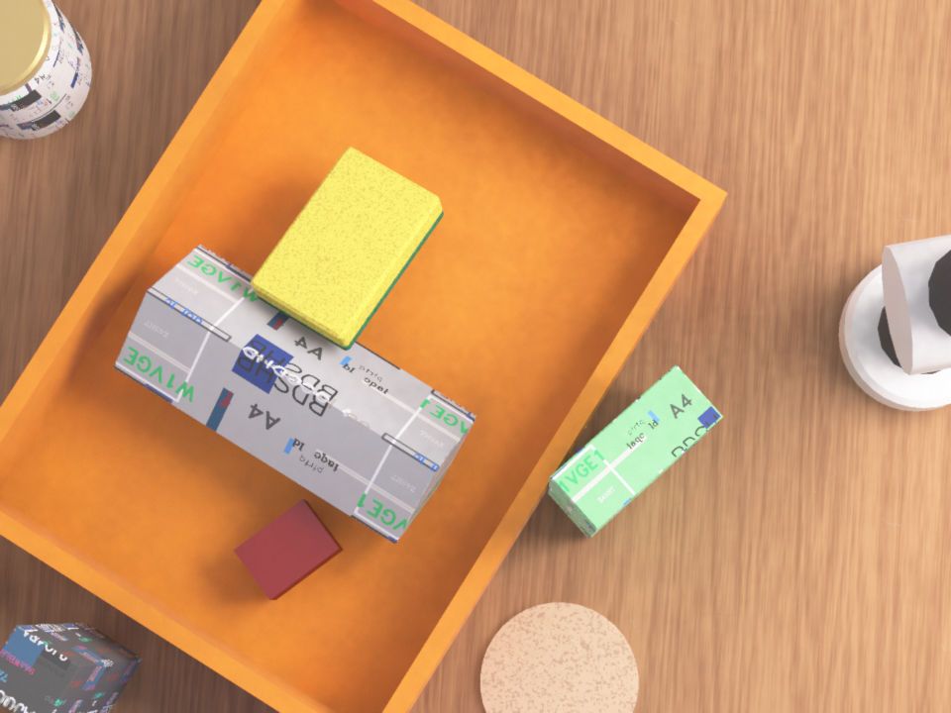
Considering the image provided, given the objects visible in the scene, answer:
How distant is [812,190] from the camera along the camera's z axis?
1474mm

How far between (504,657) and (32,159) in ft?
1.42

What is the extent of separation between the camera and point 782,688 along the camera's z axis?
4.732 feet

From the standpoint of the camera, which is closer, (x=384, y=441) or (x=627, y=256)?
(x=384, y=441)

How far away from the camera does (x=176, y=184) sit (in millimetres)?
1433

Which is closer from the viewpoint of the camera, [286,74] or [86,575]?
[86,575]

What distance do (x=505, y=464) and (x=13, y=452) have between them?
11.90 inches

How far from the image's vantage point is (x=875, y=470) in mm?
1455

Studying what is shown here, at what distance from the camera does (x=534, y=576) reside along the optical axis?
1454 millimetres

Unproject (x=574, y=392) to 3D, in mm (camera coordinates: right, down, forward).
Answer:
(61, 22, 1462)

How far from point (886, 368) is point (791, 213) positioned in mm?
120

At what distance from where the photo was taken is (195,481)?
1462 millimetres

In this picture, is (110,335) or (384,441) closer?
(384,441)

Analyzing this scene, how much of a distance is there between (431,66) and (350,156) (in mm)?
102

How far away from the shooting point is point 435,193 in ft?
4.85

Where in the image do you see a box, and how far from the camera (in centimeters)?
[632,452], 126.9 centimeters

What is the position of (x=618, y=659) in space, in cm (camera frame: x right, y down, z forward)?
(8.8, 18.6, 144.3)

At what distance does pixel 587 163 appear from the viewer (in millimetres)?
1477
